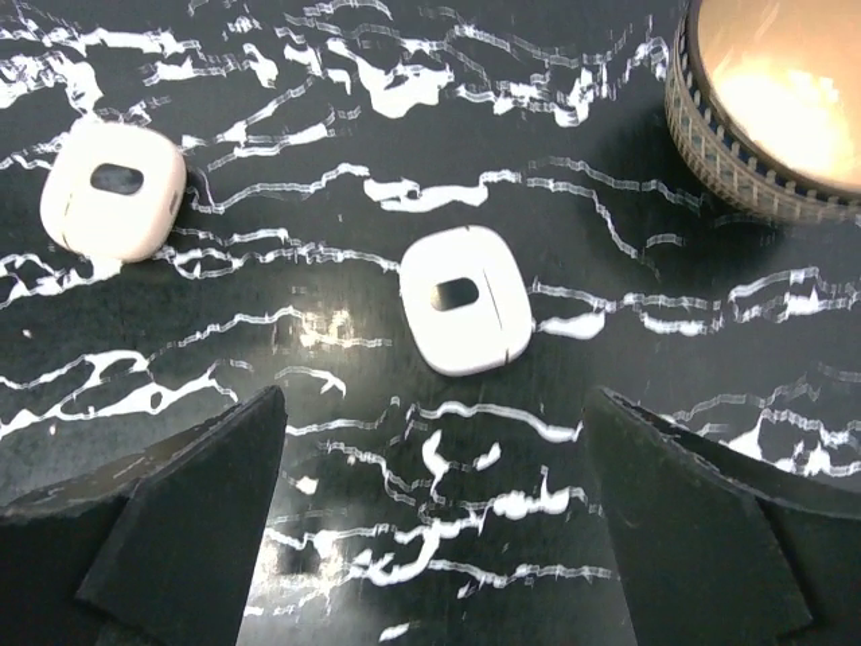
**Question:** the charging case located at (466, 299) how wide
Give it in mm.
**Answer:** 46 mm

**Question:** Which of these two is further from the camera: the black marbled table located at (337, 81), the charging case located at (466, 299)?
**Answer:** the black marbled table

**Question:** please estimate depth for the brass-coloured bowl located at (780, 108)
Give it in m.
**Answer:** 0.225 m

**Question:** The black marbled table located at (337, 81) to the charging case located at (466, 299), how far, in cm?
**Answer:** 12.3 cm

